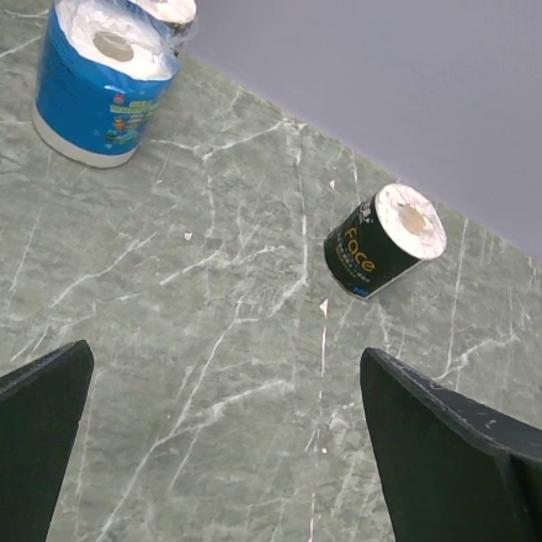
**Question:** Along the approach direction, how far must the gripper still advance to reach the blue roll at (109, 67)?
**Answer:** 31.0cm

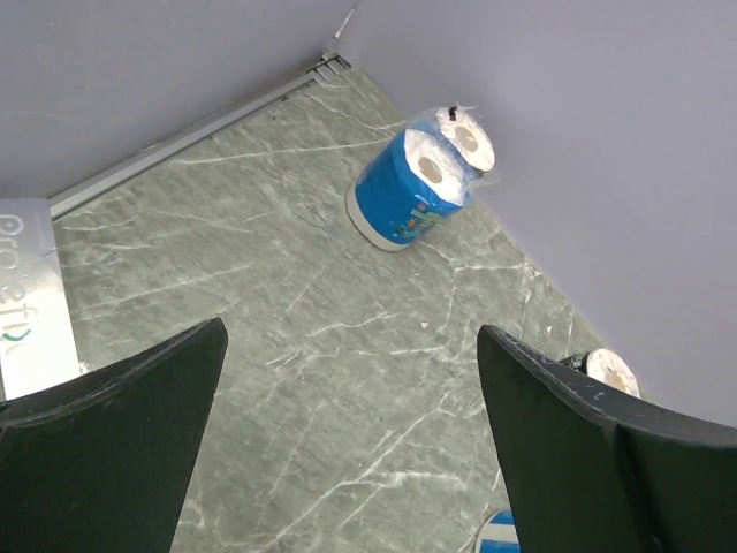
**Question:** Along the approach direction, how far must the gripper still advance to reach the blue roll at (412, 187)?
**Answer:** 30.2cm

